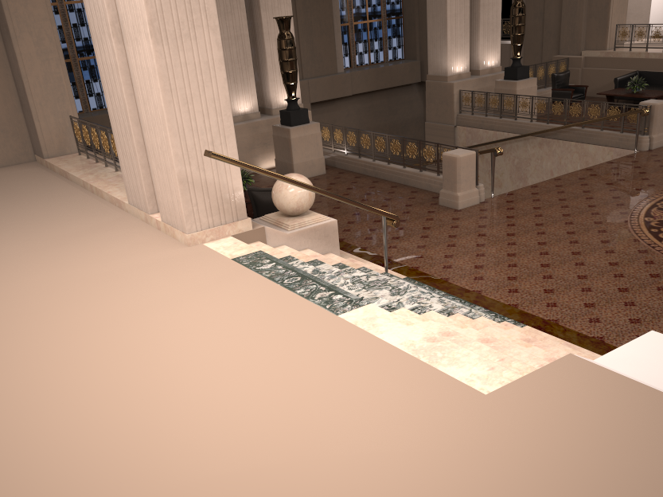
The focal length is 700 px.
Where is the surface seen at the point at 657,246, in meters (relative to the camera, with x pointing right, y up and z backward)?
(4.05, 0.02, -8.81)

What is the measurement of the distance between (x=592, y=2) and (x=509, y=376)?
17420 mm

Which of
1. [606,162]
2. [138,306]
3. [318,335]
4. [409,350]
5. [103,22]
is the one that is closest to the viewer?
[409,350]

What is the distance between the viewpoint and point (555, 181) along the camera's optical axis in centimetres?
1197

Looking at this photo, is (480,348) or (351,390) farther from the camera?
(480,348)

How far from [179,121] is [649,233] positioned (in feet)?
20.1

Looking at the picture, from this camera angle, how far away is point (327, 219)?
823cm

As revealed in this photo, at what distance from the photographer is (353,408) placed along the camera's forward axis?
4.09 metres

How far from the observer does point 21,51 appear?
11322mm

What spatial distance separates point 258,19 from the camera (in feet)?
47.1

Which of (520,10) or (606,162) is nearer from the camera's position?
(606,162)

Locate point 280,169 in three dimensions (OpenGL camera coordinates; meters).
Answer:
(-0.98, 1.50, -13.89)

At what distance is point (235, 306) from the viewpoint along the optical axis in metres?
5.70

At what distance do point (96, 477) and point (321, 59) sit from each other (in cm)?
2055

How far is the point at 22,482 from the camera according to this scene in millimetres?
3677

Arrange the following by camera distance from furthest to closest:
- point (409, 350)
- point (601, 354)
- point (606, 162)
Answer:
point (606, 162)
point (601, 354)
point (409, 350)

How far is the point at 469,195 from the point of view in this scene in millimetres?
11009

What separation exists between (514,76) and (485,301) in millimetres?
10121

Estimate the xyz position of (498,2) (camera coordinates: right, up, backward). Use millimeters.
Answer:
(3951, 5729, -17562)

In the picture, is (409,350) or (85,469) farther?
(409,350)

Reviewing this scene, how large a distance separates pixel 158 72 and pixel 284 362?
3362mm

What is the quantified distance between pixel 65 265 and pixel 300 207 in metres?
2.62

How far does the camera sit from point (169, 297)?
601 centimetres
